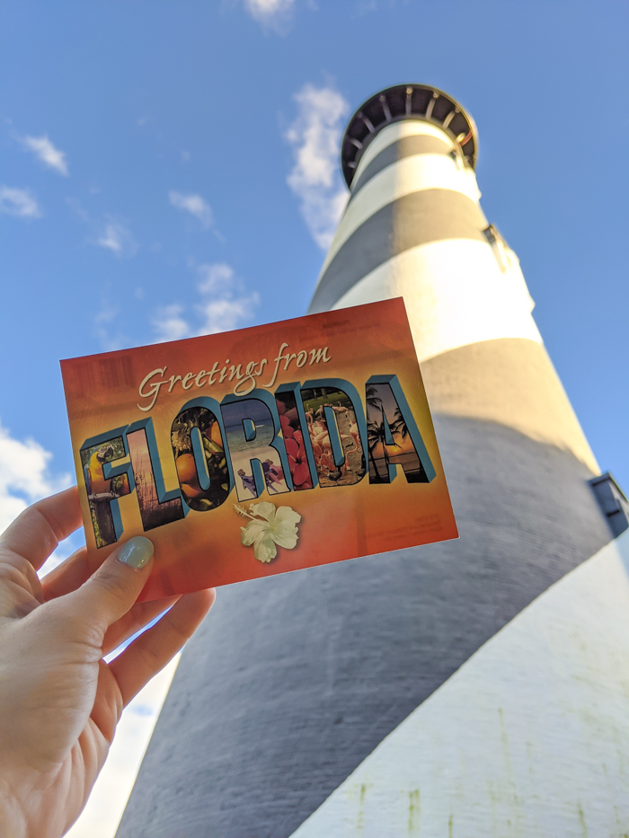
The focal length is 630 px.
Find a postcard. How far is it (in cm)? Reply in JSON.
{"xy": [258, 447], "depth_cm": 26.1}
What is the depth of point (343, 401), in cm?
26.7
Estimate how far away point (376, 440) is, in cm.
26.7
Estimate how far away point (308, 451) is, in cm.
26.5
